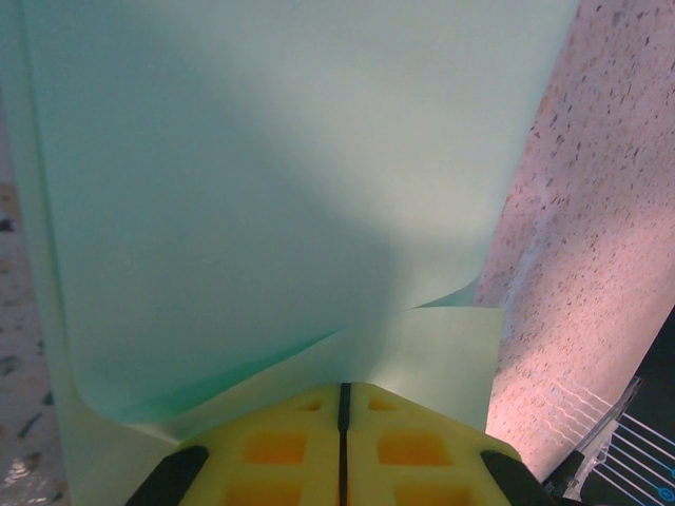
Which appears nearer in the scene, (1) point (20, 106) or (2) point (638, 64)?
(1) point (20, 106)

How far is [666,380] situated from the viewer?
0.531 m

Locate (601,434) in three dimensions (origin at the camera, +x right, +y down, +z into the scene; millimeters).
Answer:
(331, 229, 509)

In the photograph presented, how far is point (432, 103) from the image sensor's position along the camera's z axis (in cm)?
7.4

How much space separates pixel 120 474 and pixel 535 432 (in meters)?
0.265

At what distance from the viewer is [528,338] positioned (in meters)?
0.168

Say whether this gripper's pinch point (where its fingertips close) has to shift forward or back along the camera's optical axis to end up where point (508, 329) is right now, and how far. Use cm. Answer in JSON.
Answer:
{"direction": "forward", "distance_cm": 5.5}

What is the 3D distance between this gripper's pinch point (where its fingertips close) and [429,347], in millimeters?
29

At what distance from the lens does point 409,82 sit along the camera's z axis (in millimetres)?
68

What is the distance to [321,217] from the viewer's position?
0.068 metres

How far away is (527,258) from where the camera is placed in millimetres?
132

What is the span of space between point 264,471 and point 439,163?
0.063 m

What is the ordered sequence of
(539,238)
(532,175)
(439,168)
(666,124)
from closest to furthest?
(439,168) < (532,175) < (539,238) < (666,124)

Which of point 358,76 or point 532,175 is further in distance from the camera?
point 532,175

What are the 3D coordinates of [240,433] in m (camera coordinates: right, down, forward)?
(-0.016, 0.030, 0.067)

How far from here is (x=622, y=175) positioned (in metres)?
0.158

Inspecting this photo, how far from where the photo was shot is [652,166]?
179 mm

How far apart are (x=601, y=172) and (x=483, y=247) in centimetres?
6.9

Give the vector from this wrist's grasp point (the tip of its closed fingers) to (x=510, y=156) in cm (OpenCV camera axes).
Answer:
(4.1, -5.7, 0.6)

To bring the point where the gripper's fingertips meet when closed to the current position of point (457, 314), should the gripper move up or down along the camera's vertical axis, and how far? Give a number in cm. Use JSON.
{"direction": "up", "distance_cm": 1.8}

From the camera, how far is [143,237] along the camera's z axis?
0.167 feet

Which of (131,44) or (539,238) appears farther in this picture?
(539,238)

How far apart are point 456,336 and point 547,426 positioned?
8.67 inches

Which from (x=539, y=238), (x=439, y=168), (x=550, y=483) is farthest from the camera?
(x=550, y=483)

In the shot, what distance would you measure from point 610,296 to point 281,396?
227mm

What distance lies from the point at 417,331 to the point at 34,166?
0.276 feet

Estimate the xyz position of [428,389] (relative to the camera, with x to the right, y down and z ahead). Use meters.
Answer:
(0.026, 0.038, 0.115)
